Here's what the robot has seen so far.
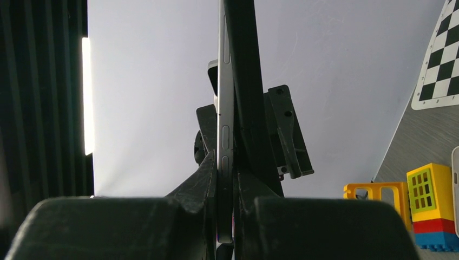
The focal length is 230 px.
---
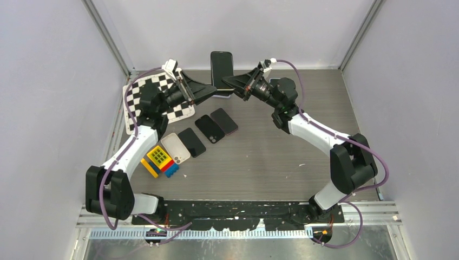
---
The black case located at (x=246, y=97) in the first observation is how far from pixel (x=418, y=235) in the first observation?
493 mm

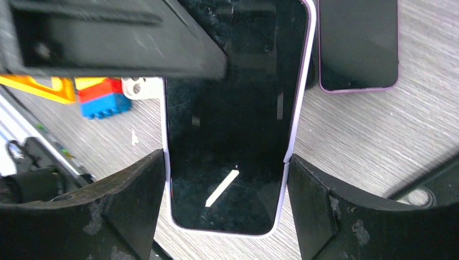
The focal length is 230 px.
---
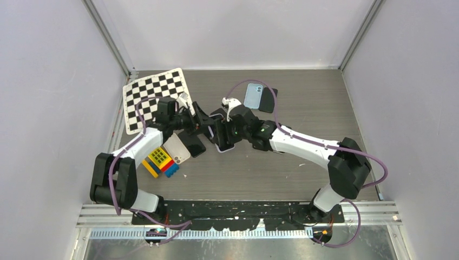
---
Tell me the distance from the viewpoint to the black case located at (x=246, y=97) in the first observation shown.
100 mm

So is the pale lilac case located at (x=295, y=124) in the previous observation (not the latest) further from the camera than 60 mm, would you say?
yes

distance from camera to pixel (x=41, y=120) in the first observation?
2017 mm

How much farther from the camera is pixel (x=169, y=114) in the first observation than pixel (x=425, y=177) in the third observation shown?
542 mm

